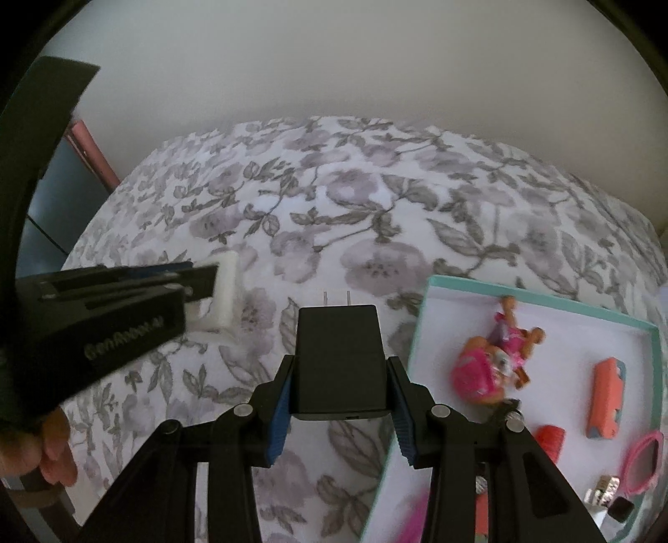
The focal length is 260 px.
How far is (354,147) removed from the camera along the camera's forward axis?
1.027 ft

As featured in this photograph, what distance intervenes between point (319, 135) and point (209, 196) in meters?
0.192

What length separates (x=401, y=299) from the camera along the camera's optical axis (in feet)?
0.659

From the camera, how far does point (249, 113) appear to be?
447mm

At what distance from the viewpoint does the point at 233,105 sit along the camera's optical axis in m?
0.435

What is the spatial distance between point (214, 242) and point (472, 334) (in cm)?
27.7

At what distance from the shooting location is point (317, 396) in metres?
0.095

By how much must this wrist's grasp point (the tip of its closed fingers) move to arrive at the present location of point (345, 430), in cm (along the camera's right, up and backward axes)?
(0.4, -5.8, -3.2)

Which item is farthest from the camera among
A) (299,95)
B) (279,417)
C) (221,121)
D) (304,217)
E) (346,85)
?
(221,121)

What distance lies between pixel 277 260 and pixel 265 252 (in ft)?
0.060

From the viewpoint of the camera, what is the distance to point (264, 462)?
0.062 m

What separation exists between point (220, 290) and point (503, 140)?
0.457 m

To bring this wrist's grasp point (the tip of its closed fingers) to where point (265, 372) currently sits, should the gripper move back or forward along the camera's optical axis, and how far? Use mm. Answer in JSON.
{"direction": "forward", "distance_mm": 61}

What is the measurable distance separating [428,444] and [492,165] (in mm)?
341

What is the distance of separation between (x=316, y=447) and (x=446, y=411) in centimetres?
12.1

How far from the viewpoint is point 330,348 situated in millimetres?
107

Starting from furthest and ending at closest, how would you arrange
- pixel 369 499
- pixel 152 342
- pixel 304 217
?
pixel 304 217 > pixel 369 499 > pixel 152 342

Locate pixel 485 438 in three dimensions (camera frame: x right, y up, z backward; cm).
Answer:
(4.7, -4.6, -6.3)

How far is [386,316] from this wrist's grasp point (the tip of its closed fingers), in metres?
0.078

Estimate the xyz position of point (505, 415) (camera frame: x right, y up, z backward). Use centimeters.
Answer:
(9.9, -7.2, -11.7)

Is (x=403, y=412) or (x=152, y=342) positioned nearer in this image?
(x=152, y=342)

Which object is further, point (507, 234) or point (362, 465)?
point (507, 234)

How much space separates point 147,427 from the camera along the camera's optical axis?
17.5 cm

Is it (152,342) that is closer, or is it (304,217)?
(152,342)

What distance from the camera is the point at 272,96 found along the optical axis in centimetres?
39.7

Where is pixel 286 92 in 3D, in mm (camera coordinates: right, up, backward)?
(-104, 398, -383)

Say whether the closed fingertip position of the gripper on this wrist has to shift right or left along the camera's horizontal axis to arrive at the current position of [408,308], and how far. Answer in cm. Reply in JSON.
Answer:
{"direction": "right", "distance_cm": 5.4}
